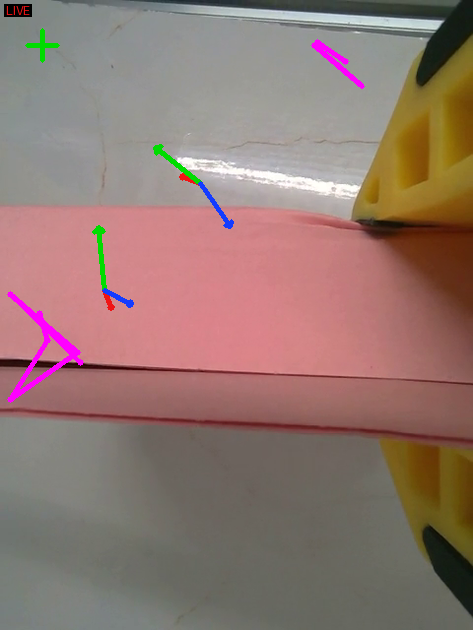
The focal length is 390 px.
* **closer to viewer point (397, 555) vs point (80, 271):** point (80, 271)
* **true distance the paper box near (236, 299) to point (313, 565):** 185 millimeters
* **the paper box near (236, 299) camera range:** 77 millimeters
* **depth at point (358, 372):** 67 millimeters
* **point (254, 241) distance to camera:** 81 millimeters
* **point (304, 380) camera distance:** 68 millimeters
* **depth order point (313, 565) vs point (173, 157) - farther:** point (173, 157)
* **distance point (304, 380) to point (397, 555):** 179 millimeters
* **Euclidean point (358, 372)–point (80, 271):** 62 millimeters
